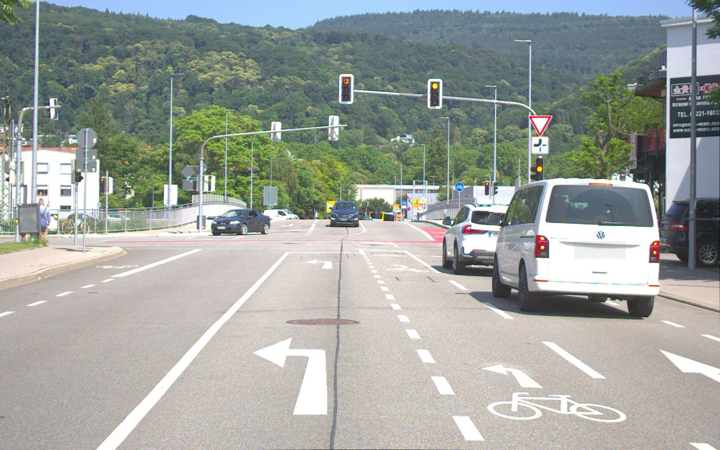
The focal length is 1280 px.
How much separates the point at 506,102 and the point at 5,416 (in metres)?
37.8

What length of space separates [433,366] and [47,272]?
1557 centimetres

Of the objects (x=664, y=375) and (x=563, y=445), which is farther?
(x=664, y=375)

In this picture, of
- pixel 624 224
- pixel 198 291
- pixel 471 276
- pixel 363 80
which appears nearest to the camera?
pixel 624 224

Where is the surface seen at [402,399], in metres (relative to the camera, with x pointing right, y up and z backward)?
(0.34, -1.37, -9.90)

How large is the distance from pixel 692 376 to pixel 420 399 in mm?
3206

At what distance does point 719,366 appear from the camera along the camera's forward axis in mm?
12654

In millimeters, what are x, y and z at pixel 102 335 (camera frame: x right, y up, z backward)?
(-2827, -1270, -14255)

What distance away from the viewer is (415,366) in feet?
38.7

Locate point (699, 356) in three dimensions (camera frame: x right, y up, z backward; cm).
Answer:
(360, -143, -1352)

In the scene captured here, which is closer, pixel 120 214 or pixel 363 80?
pixel 363 80

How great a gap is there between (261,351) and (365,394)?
285 cm

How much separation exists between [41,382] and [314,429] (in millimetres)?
3226

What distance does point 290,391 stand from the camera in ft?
33.1

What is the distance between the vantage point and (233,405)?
382 inches

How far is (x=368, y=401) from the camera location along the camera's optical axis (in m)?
9.74

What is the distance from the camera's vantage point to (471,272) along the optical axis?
28.6 metres

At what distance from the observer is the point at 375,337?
14028mm

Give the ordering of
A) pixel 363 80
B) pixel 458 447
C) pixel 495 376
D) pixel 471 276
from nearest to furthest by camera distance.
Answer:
pixel 458 447
pixel 495 376
pixel 471 276
pixel 363 80

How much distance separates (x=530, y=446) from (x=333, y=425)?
4.56 ft

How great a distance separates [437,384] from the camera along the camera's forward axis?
1077cm

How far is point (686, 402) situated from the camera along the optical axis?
398 inches

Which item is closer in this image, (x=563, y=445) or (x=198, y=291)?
(x=563, y=445)
